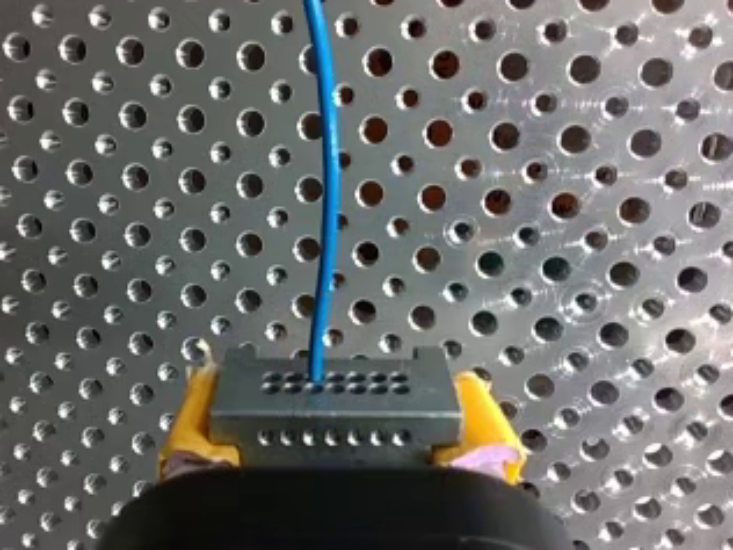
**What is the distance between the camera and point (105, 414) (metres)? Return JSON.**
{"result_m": 0.259}

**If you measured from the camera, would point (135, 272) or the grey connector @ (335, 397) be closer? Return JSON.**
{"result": "grey connector @ (335, 397)"}

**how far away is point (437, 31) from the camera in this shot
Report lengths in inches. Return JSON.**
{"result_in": 8.4}

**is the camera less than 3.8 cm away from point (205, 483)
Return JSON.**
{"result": false}

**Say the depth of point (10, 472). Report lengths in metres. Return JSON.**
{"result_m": 0.271}

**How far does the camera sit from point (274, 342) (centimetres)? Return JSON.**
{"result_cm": 24.4}

